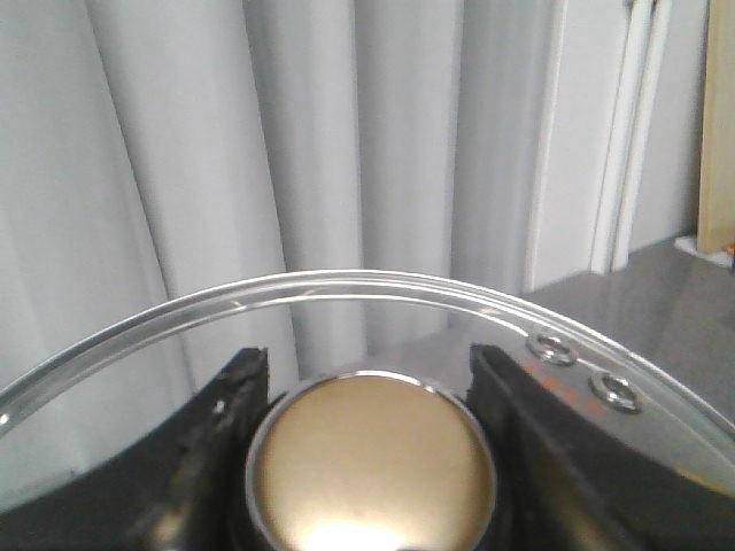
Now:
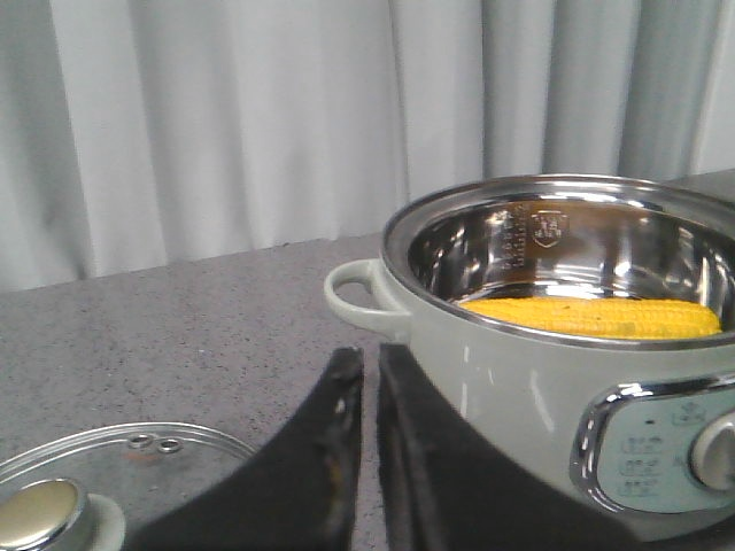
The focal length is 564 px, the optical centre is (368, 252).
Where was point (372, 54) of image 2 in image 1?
[110, 206]
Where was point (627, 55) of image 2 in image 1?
[451, 177]
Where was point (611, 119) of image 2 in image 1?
[440, 246]
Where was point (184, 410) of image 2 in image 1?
out of view
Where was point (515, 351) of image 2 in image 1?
out of view
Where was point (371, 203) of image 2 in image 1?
[134, 395]
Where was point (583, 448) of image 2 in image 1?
out of view
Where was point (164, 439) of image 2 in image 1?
out of view
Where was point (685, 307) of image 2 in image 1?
out of view
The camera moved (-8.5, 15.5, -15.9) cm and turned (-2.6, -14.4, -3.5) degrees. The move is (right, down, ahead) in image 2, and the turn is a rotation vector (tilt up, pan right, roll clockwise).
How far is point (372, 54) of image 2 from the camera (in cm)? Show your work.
Match in image 1: (110, 206)
Lens distortion: small
With the camera's turn undone = (110, 206) rotated by (2.6, 14.4, 3.5) degrees = (270, 174)
Disparity in y = 174 - 54 = 120 px
Pixels from centre = 174 - 252 = -78 px
Depth = (focal length * move down - pixels from centre * move ahead) / disparity = (564 * 15.5 - (-78) * (-15.9)) / 120 = (8742 - 1240.2) / 120 = 7501.8 / 120 = 62.5 cm
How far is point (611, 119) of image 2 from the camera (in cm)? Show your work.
Match in image 1: (440, 246)
Lens distortion: small
With the camera's turn undone = (440, 246) rotated by (2.6, 14.4, 3.5) degrees = (593, 228)
Disparity in y = 228 - 119 = 109 px
Pixels from centre = 228 - 252 = -24 px
Depth = (focal length * move down - pixels from centre * move ahead) / disparity = (564 * 15.5 - (-24) * (-15.9)) / 109 = (8742 - 381.6) / 109 = 8360.4 / 109 = 76.7 cm
